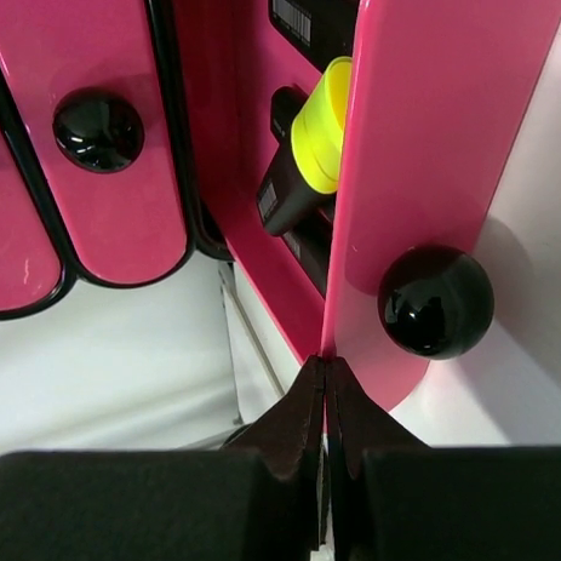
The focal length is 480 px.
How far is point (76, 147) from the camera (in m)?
0.169
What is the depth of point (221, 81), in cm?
24.1
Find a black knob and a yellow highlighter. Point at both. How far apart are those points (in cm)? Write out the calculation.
Black knob: pixel (435, 303), depth ≈ 11.7 cm
Yellow highlighter: pixel (303, 173), depth ≈ 14.5 cm
Difference across the image ≈ 5.2 cm
Depth difference = 14.5 - 11.7 = 2.8 cm
Straight-line distance = √(difference across the image² + depth difference²) = √(5.2² + 2.8²) = 5.9 cm
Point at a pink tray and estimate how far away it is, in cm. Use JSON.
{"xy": [448, 67], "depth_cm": 9.5}
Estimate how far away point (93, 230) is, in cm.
21.5
